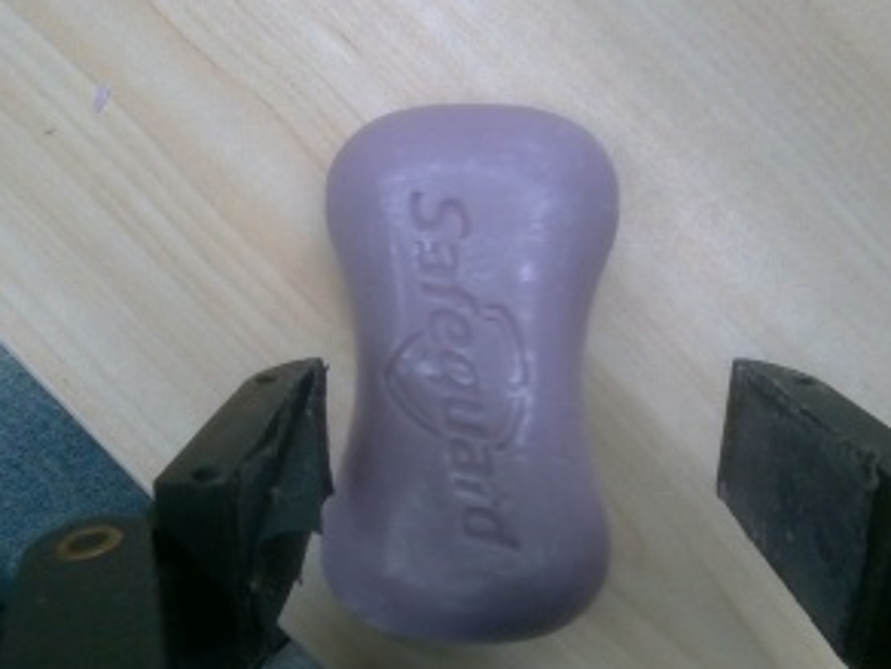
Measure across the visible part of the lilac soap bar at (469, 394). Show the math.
Physical size ≈ 8.8 cm
Edges: (467, 640), (472, 105)
Apparent size = √((472 - 467)² + (640 - 105)²) = 535 px
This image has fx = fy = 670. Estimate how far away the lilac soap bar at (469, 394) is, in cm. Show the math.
Depth = focal length · physical size / apparent size = 670 · 8.8 / 535 = 11.0 cm
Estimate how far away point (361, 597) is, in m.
0.106
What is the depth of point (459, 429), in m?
0.103
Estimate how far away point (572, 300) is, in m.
0.108
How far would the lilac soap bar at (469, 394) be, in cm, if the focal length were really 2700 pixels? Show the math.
Depth = focal length · physical size / apparent size = 2700 · 8.8 / 535 = 44.4 cm
